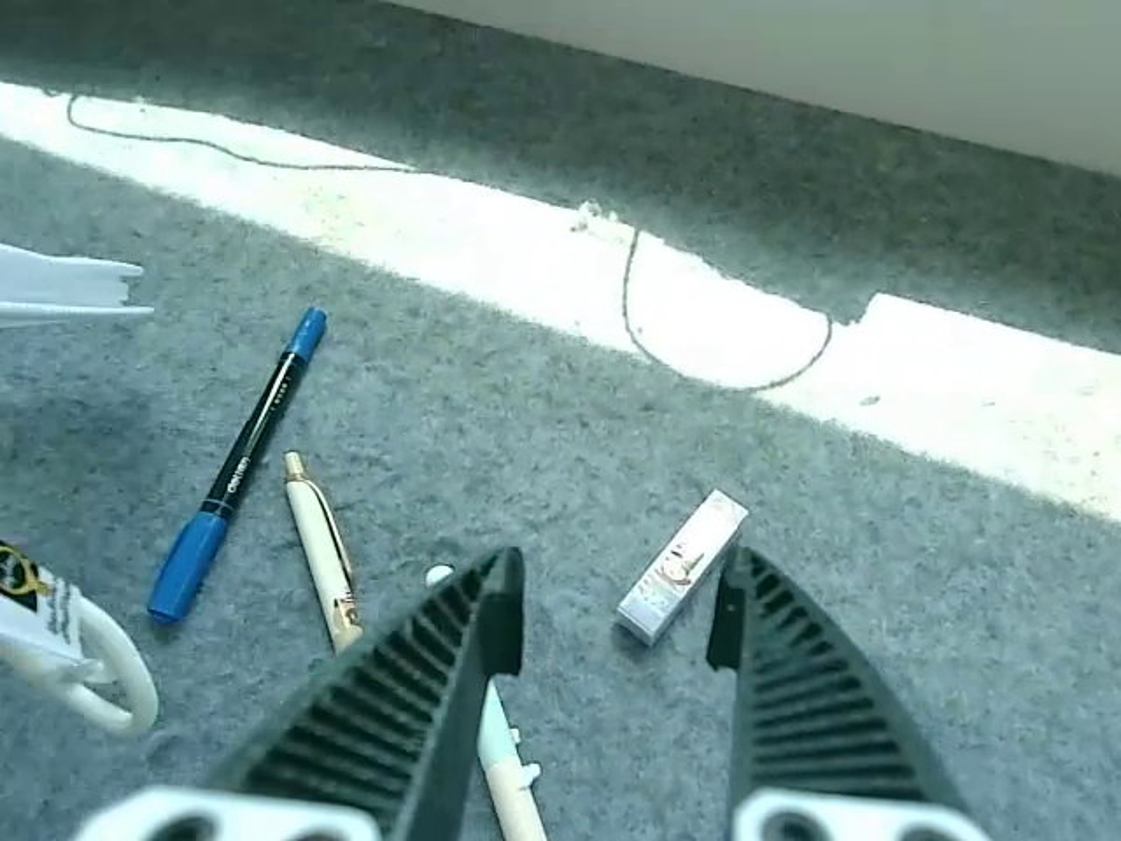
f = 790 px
> Measured side to side, is the small white eraser box at (680, 565) larger than 3 cm? (Y/N)
N
